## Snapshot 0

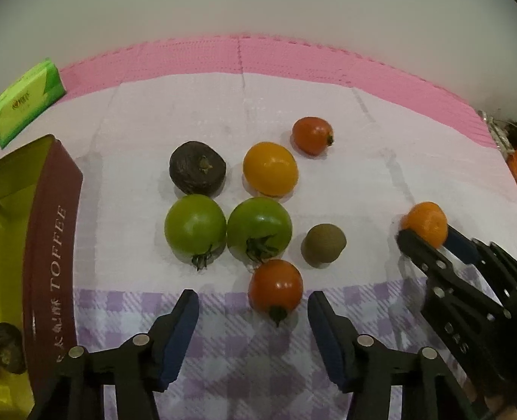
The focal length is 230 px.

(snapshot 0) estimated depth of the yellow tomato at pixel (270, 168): 0.145m.
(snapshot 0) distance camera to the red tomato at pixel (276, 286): 0.109m.
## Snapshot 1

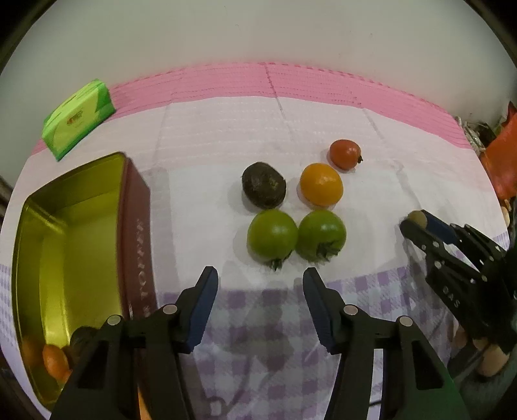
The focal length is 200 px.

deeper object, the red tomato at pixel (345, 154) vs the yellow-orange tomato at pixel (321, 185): The red tomato.
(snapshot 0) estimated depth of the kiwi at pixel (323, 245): 0.131m.
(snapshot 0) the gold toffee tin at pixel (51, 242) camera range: 0.103m.
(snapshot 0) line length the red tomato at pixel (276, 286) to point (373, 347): 0.056m.
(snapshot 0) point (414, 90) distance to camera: 0.316m.
